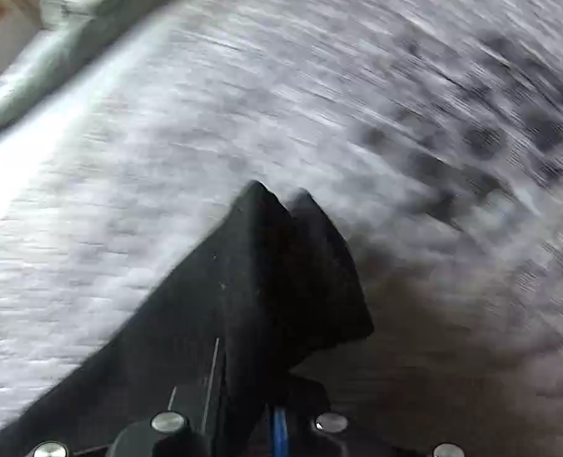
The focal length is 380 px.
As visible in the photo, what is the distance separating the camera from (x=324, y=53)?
0.281 meters

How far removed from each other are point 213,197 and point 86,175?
0.738ft

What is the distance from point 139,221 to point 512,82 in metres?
0.280

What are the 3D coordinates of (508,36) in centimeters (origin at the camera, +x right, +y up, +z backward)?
(15.6, 13.2, -20.3)

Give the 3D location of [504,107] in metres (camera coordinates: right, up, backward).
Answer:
(0.126, 0.069, -0.181)

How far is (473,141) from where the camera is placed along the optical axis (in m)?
0.182

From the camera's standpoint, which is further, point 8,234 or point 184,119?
point 8,234

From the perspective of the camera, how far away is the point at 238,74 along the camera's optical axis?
12.92 inches

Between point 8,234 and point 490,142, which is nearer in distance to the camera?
point 490,142

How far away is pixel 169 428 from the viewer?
0.236 ft

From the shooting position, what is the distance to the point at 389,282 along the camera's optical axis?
171 mm

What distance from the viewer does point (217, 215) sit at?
0.242 m

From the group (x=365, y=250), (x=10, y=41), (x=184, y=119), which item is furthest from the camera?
(x=10, y=41)

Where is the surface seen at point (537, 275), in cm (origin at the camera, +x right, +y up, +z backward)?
(11.0, -1.7, -13.6)

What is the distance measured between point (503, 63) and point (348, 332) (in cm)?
19.0

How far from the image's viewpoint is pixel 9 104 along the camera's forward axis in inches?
36.11

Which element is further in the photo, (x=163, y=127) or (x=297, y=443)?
(x=163, y=127)

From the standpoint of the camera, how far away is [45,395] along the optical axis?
0.214 m

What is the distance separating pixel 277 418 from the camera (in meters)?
0.081

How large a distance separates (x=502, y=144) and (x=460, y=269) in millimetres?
73

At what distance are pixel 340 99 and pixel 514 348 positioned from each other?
183mm

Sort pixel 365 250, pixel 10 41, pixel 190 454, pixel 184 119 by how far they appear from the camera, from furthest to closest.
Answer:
1. pixel 10 41
2. pixel 184 119
3. pixel 365 250
4. pixel 190 454

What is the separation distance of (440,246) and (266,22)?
31.3 cm
